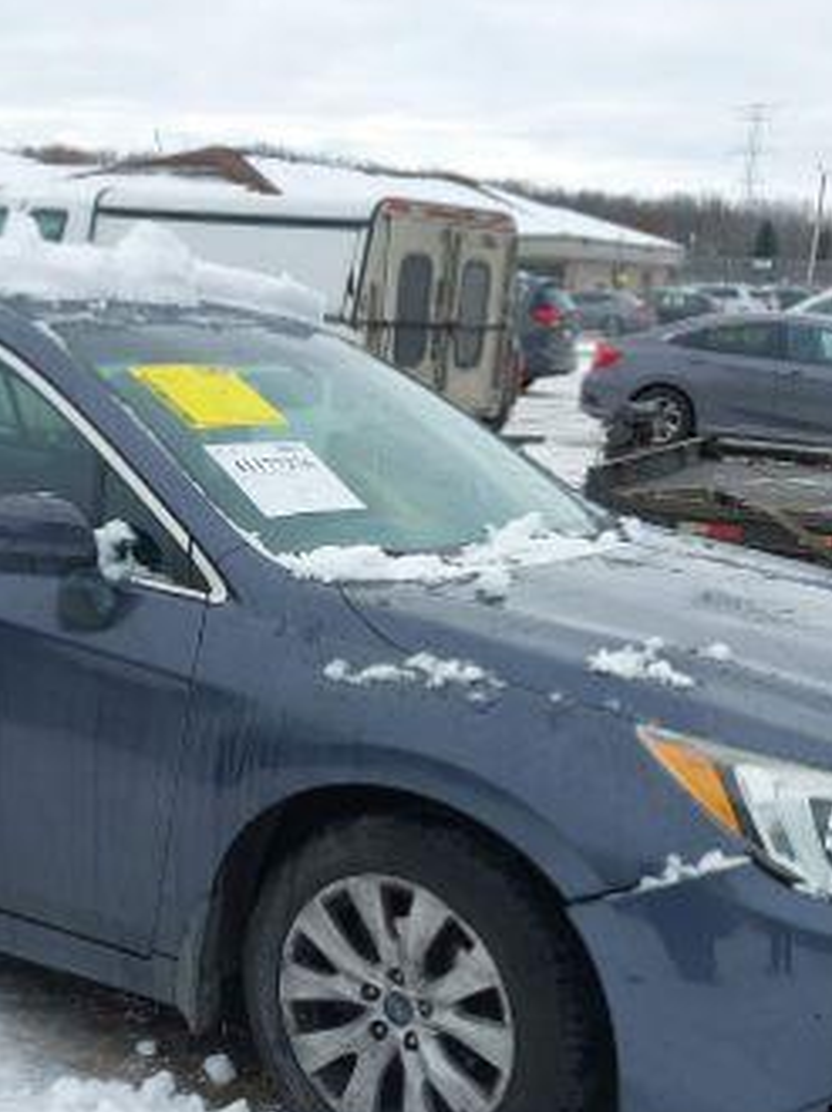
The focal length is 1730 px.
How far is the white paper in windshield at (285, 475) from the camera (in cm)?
370.3
